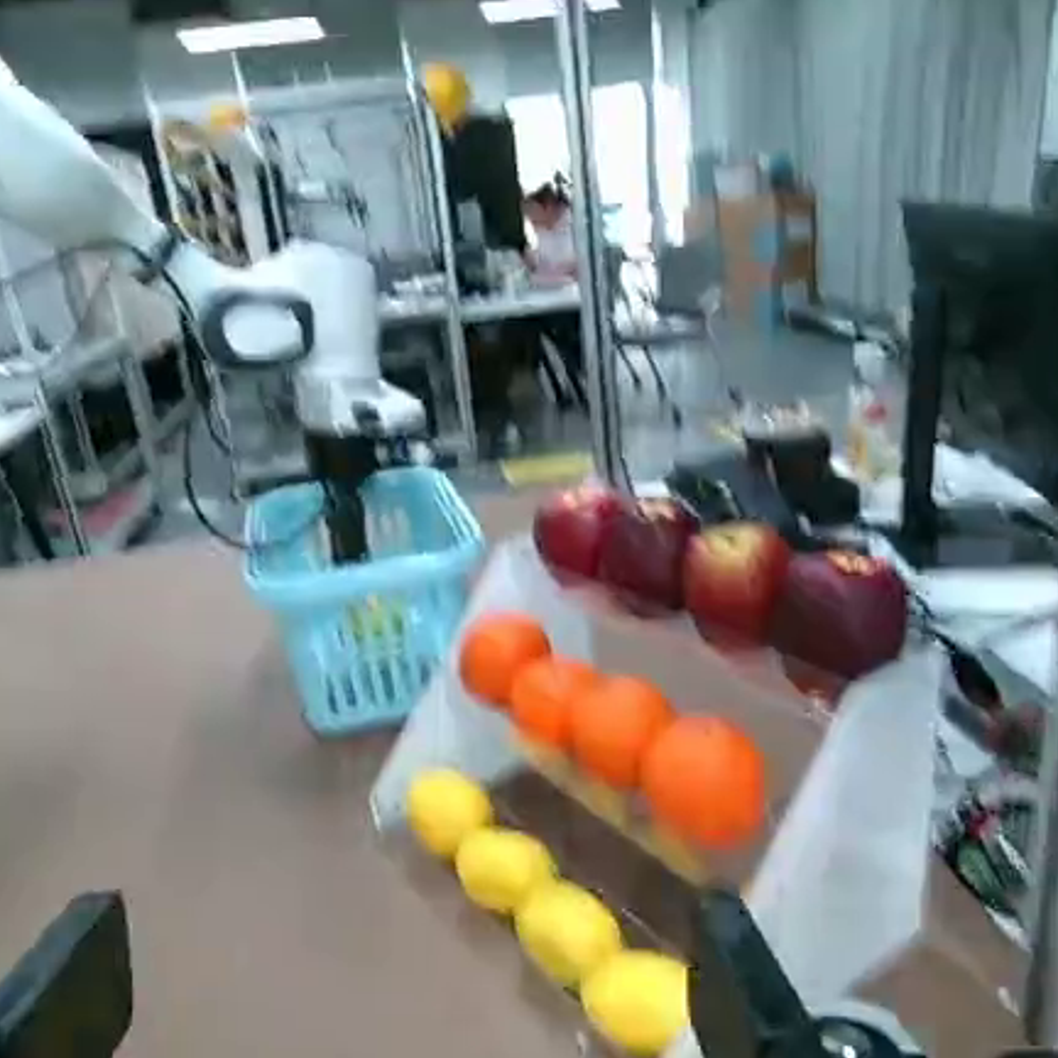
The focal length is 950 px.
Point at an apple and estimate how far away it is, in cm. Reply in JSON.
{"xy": [735, 562], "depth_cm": 59.6}
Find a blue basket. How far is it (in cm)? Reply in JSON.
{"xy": [363, 628], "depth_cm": 87.6}
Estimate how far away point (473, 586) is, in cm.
88.8
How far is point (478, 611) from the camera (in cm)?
80.7
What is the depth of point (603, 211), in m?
1.45
